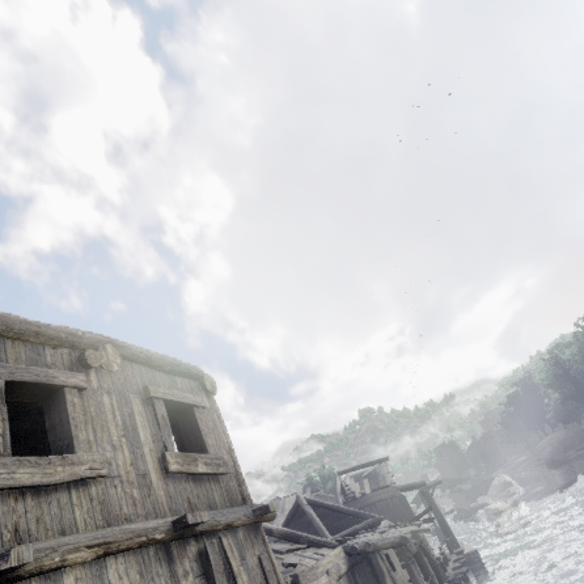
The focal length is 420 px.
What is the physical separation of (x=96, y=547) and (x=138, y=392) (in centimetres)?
248

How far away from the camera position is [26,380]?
16.1 feet

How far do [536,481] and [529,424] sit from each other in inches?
488

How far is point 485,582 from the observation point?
76.1 feet

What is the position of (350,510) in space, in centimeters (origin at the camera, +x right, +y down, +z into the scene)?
(345, 1290, 2313)

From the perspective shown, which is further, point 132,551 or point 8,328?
point 8,328

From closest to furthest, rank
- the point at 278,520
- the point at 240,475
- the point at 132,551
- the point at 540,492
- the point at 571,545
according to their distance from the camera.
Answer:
the point at 132,551, the point at 240,475, the point at 571,545, the point at 278,520, the point at 540,492

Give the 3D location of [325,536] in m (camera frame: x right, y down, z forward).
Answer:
(1.78, 12.94, 20.66)

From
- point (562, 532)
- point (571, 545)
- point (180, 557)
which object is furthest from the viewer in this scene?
point (562, 532)

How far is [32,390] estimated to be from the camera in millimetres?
5106

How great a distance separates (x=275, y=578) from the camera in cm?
620

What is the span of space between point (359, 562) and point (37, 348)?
15.0m

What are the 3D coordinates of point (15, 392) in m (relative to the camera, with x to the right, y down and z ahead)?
(-3.21, 1.21, 5.00)

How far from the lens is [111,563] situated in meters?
4.27

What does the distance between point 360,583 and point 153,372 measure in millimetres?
12575

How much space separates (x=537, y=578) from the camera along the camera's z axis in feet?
65.6

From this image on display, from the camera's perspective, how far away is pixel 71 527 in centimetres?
425

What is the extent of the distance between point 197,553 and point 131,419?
2.02 m

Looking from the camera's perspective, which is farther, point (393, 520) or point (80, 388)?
point (393, 520)

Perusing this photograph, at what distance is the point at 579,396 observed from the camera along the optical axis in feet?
145

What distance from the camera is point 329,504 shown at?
23.7 meters

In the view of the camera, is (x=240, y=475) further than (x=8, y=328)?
Yes

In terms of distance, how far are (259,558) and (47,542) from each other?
3.40m
